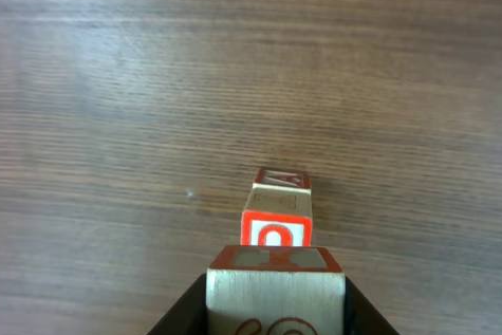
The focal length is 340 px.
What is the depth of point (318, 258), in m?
0.089
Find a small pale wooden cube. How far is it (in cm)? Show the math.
Pixel: (276, 285)
Edge pixels: (206, 300), (342, 300)
Span in the image = 342 - 206 = 136 px
Physical span: about 3.1 cm
Distance = focal length * physical span / span in the image = 340 * 3.1 / 136 = 7.8 cm
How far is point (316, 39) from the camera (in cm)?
18.4
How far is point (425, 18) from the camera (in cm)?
17.8
